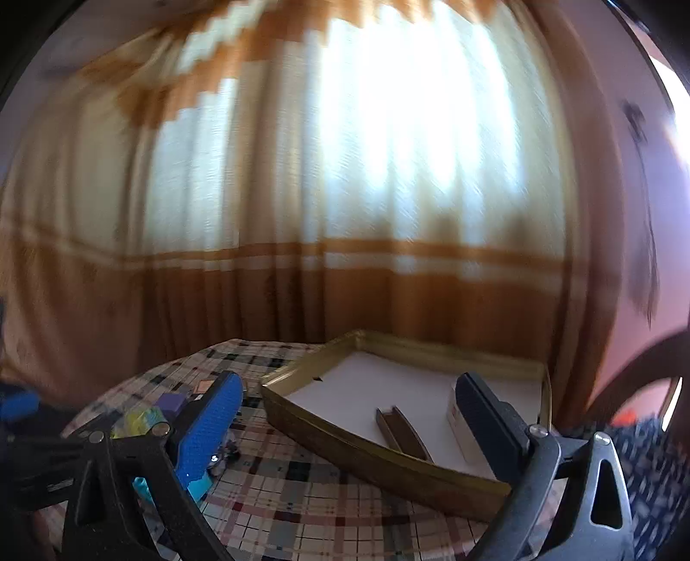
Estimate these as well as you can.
1. Now determine: the point at (311, 450) or the point at (400, 367), which is farther from the camera? Reply in plain English.
The point at (400, 367) is further away.
2. Can you measure the point at (514, 166) to the point at (191, 163)? Reply in plain English.
That's roughly 1.017 m.
3. i need the depth for the point at (191, 163)
Reply in plain English.
That's 0.766 m.
4. The point at (501, 291) — depth? Reply in plain English.
The camera is 0.482 m from the point at (501, 291).
5. Find the real distance, not the image one, between the point at (534, 315) and the point at (508, 446). Reply in plain English.
~0.496 m
6. depth from camera for the point at (514, 166)
Reply in plain English.
Roughly 0.441 m from the viewpoint.
7. For the log: distance between the point at (311, 450) and the point at (501, 291)? Reply in plain English.
Close to 0.464 m.
8. Which of the point at (534, 315) and the point at (508, 446) is at the front, depth-wise? Reply in plain English.
The closer one is the point at (508, 446).
